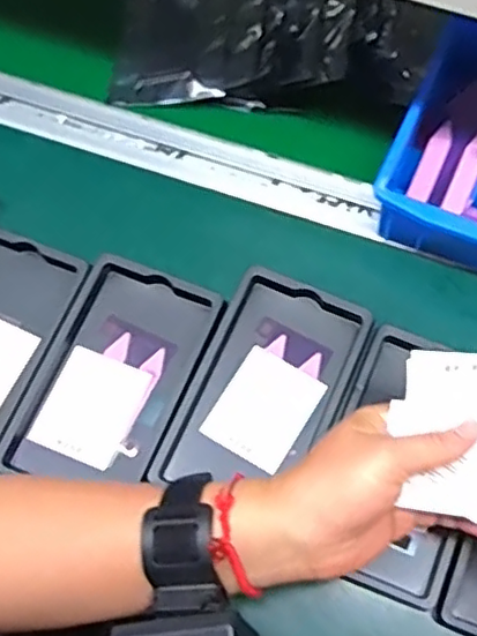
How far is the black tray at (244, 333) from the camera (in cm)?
46.9
